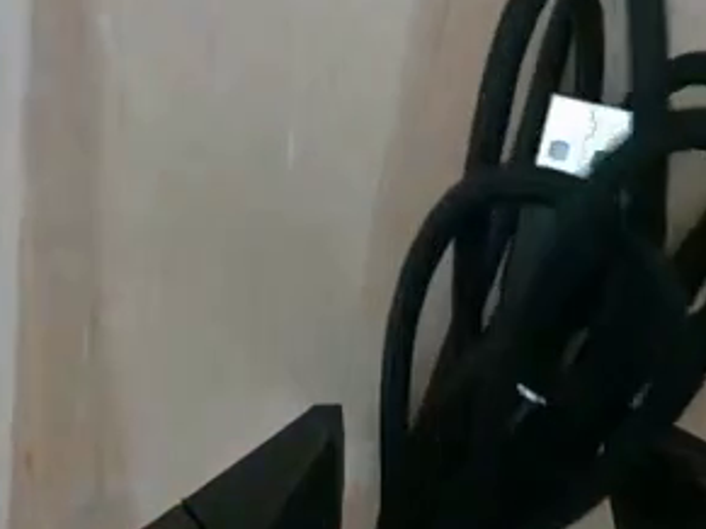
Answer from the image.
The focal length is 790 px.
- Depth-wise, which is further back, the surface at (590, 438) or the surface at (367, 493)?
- the surface at (367, 493)
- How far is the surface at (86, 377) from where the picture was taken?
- approx. 11.4 cm
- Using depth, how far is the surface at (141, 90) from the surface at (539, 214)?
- approx. 5.2 cm
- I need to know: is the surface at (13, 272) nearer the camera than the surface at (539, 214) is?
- nope
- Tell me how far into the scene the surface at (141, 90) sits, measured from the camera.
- approx. 10.3 cm
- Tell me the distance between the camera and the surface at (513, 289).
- approx. 8.8 cm
